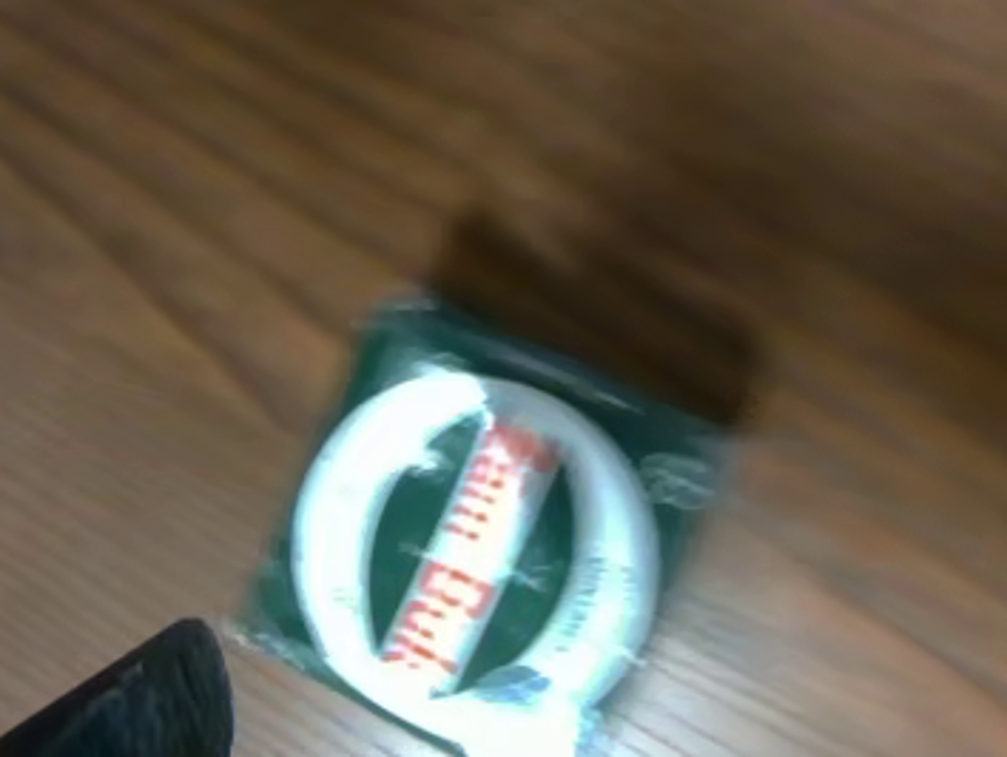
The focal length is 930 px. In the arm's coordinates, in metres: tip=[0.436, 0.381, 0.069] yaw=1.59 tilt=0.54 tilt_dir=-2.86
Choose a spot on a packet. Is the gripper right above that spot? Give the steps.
Packet: at (513, 485)
Going straight down, the gripper lands at: (661, 602)
Offset right in the image: about -0.024 m
Offset up in the image: about 0.016 m
Image right, in the arm's axes = (cos(yaw), sin(yaw)) = (cos(1.59), sin(1.59)) = (-0.019, 1.000)
Image up, in the arm's axes = (-sin(yaw), cos(yaw)) = (-1.000, -0.019)
Move = offset right * image right + offset up * image up = -0.024 * (-0.019, 1.000) + 0.016 * (-1.000, -0.019) = (-0.016, -0.024) m
New position = tip + move = (0.436, 0.381) + (-0.016, -0.024) = (0.420, 0.357) m
Distance to move = sqrt((-0.016)^2 + (-0.024)^2) = 0.029 m
Lined up (within 0.02 m)? 0.029 >= 0.02, so no
